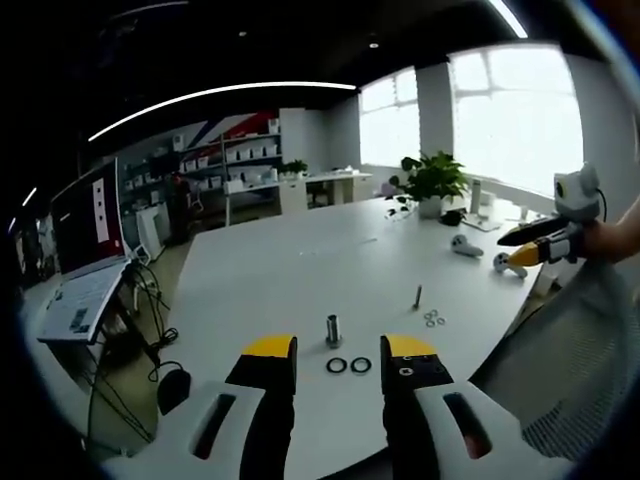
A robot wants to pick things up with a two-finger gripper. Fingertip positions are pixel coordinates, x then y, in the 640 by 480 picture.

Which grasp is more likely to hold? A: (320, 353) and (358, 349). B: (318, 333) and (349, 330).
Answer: B

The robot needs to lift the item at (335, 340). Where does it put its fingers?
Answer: [[316, 332], [350, 327]]

